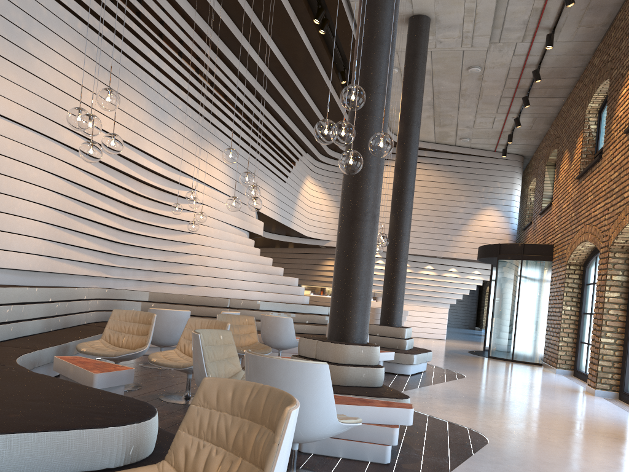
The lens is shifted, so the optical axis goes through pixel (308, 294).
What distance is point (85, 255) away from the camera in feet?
23.7

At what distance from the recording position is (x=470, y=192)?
17.1 m

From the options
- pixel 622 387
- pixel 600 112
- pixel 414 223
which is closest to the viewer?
pixel 622 387

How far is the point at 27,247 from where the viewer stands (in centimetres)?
566

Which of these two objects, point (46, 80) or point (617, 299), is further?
point (617, 299)

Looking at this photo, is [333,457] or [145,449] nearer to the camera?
[145,449]

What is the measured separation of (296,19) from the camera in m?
9.49

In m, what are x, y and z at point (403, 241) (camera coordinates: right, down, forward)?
(1.62, -0.90, 9.17)

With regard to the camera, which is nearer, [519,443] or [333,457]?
[333,457]

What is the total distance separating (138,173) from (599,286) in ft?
23.6

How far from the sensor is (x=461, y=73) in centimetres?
1162

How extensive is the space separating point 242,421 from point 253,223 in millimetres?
10271

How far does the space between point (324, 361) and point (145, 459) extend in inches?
106

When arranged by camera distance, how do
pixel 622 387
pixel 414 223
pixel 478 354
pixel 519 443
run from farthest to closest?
1. pixel 414 223
2. pixel 478 354
3. pixel 622 387
4. pixel 519 443

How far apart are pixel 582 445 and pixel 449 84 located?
9.63 meters

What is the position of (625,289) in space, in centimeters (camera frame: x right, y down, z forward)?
(471, -7, 804)

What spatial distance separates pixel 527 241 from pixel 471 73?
21.6ft

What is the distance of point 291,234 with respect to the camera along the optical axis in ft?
54.0

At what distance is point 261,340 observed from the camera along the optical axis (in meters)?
8.97

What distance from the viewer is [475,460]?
400 cm

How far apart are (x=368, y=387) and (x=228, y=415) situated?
286cm

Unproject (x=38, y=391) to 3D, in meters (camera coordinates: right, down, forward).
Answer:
(-1.21, 0.44, 2.44)

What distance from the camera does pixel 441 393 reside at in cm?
697
